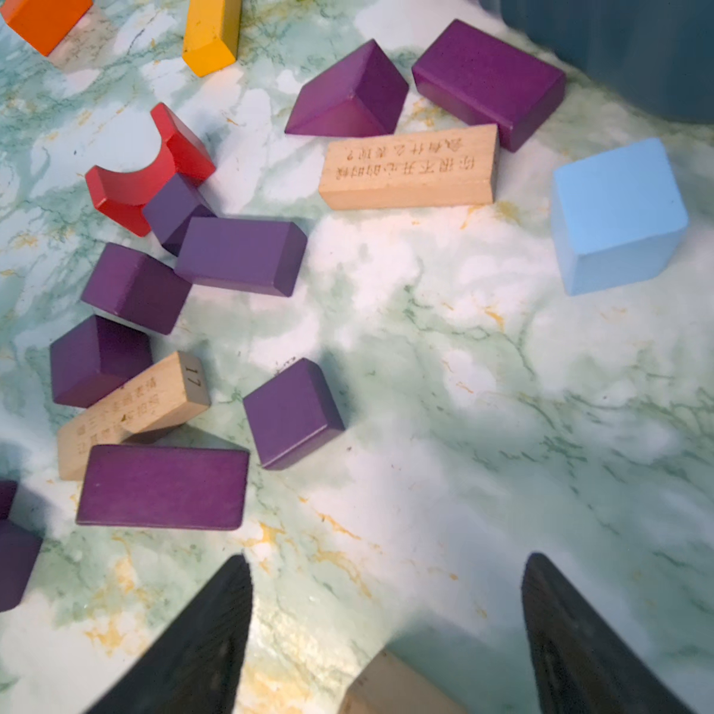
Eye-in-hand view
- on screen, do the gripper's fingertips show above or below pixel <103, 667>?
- In the frame, the gripper's fingertips are above pixel <103, 667>.
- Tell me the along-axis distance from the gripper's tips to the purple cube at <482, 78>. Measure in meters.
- Roughly 0.130 meters.
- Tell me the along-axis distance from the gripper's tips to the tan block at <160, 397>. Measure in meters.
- Roughly 0.083 meters.
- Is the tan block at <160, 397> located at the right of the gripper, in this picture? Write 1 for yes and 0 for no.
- 0
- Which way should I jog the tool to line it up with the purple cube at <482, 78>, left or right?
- Right, as far as I can tell.
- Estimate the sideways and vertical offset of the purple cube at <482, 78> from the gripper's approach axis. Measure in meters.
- Move the gripper 0.042 meters right and 0.108 meters up.
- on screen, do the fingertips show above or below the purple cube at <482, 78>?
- The fingertips appear below the purple cube at <482, 78> in the image.
